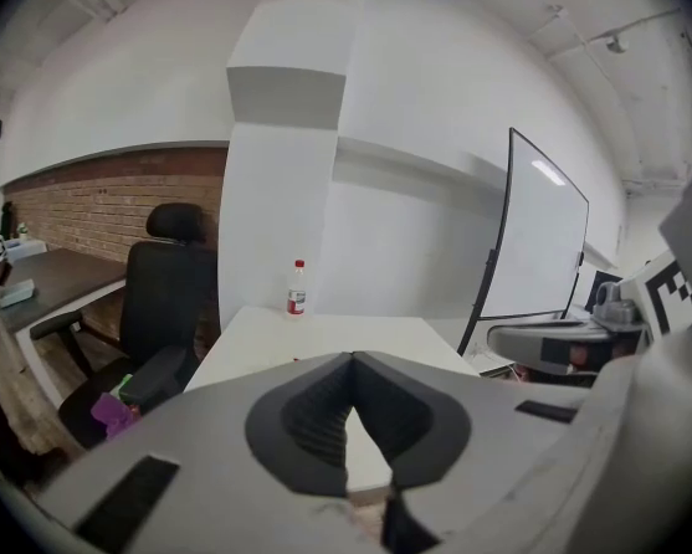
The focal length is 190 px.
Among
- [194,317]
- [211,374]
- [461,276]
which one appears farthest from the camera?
[461,276]

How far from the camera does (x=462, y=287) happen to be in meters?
1.076

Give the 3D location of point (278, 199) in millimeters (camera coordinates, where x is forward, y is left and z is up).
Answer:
(609, 239, 275)

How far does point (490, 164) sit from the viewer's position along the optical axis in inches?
28.43

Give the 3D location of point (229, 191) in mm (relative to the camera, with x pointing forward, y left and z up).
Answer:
(573, 427, 307)

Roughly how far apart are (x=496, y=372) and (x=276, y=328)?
2.059m

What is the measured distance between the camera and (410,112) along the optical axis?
59.6 centimetres

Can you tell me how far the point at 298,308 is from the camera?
24.99 inches

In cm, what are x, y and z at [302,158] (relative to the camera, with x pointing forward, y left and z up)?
(57.8, 15.3, 42.0)

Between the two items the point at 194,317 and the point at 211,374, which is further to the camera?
the point at 194,317

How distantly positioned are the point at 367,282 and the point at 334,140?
2.155 ft

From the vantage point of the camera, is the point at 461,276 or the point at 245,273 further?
the point at 461,276

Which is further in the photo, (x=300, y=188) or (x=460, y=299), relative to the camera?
(x=460, y=299)

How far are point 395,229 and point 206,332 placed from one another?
46.57 inches

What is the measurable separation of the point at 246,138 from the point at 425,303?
1184 mm

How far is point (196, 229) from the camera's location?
66.3cm

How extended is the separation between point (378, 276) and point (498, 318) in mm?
661

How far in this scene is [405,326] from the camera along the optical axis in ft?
2.480

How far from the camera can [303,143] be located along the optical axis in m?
0.562

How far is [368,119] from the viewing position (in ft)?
1.920

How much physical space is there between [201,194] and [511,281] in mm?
1536

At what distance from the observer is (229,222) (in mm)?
605

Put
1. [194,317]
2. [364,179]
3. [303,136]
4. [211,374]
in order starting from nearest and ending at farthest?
[211,374] → [303,136] → [194,317] → [364,179]
